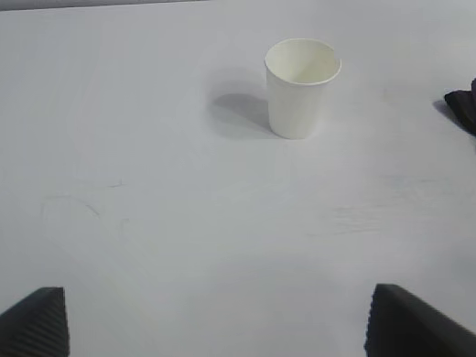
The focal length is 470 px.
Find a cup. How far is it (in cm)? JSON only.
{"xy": [301, 64], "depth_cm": 49.2}
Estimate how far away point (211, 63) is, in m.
0.583
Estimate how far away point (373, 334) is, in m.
0.120
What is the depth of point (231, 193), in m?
0.465
